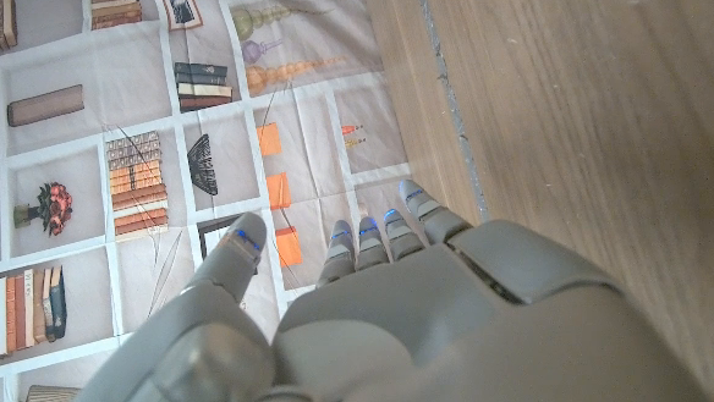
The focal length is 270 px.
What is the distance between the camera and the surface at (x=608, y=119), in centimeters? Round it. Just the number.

12

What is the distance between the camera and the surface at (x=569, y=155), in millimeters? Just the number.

141

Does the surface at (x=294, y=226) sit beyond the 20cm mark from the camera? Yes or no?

Yes

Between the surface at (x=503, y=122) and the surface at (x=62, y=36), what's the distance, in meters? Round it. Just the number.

0.84

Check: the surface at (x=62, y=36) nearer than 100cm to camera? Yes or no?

Yes

